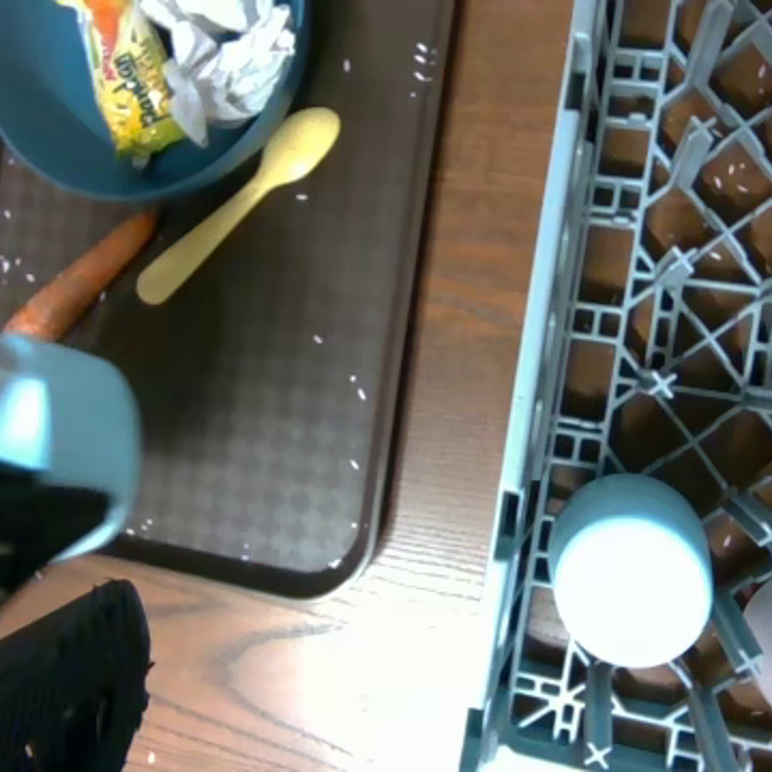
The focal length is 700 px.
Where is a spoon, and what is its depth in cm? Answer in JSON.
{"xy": [307, 136], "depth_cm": 39.7}
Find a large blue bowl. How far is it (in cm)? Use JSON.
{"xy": [35, 84], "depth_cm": 40.9}
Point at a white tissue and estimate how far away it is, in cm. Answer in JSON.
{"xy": [226, 73], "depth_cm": 36.7}
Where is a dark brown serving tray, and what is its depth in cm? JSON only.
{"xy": [258, 363], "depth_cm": 41.4}
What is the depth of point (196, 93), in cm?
37.8
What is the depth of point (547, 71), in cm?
38.3
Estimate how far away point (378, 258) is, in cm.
39.9
